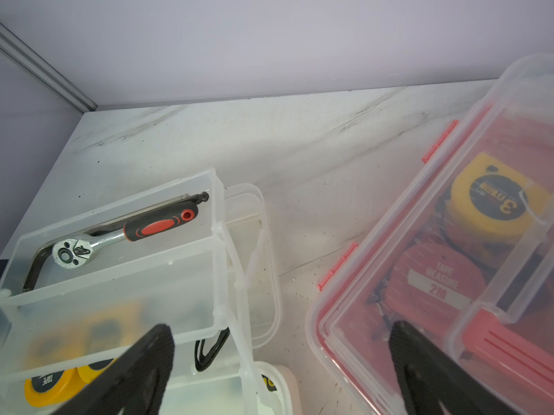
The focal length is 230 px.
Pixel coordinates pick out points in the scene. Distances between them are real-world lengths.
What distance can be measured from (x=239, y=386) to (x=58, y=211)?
45.4 cm

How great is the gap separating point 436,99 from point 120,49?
516mm

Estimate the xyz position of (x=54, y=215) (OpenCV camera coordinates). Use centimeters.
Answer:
(-41.6, 1.4, 44.1)

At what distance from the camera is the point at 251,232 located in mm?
316

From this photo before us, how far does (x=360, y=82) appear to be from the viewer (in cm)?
35.9

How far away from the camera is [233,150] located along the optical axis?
15.17 inches

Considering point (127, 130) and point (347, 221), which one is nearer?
point (347, 221)

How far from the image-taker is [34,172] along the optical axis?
20.01 inches

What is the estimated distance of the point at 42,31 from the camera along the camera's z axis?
413mm

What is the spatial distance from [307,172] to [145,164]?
305 millimetres

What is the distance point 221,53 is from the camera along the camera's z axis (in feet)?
1.213

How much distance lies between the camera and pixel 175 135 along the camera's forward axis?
44.2 cm

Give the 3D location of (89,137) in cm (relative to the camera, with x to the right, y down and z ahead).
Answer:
(-41.3, -14.5, 51.6)

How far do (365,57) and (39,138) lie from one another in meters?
0.678

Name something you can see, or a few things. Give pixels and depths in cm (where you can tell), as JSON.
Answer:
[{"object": "pink toolbox", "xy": [320, 323]}, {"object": "white toolbox", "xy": [216, 216]}, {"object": "ratchet", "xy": [122, 232], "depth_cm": 24.4}, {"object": "yellow tape measure", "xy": [490, 201]}]

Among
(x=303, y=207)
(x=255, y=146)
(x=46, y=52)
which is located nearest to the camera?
(x=303, y=207)

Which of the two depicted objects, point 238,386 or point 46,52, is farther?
point 46,52

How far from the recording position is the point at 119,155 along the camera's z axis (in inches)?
18.20
